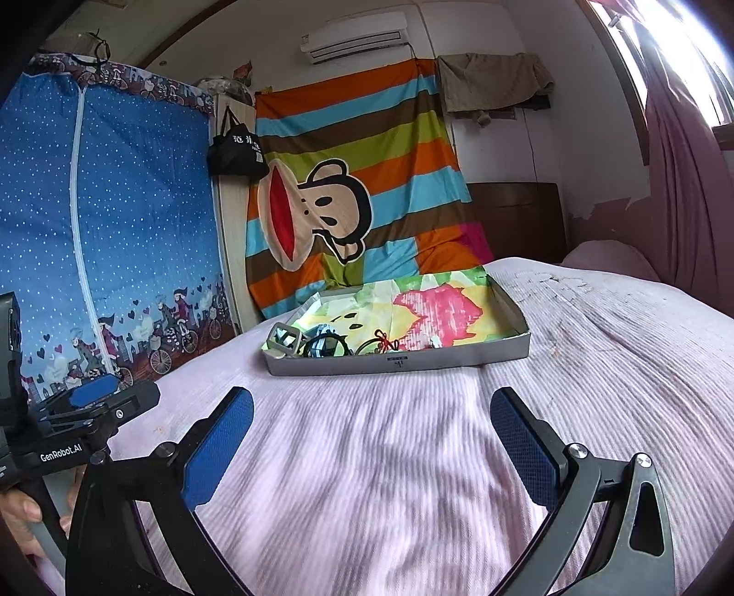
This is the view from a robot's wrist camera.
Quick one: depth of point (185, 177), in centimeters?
94.4 centimeters or so.
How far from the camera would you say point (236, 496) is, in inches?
Depth: 6.4 inches.
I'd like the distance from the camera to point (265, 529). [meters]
That's 0.141 meters.
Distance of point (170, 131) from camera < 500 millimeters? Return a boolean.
False
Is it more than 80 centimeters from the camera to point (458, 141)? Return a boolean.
True
